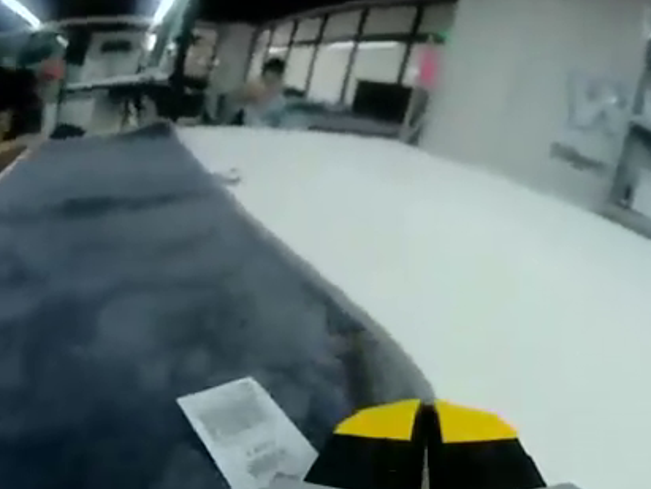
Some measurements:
Operator: Which of these is closer to the viewer: the spot at (301,22) or the spot at (276,198)?
Robot: spot at (276,198)
Operator: Is the spot at (650,72) less than 300 centimetres out from the lens? Answer yes or no.
Robot: yes
Operator: Camera distance of the spot at (273,78)? In centimetres, please. Round it. Number only.
Robot: 298
Operator: Which sits in front relative to the camera, the spot at (547,420) or the spot at (167,276)?
Robot: spot at (547,420)
Operator: Compute the depth of the spot at (620,470) in camera coordinates. In centimetres, please. Round it. Number only.
Robot: 8
Operator: If you stretched a string from the spot at (547,420) straight to the spot at (650,72), how long would it be? In centimetres, please. Round it. Number only.
Robot: 274
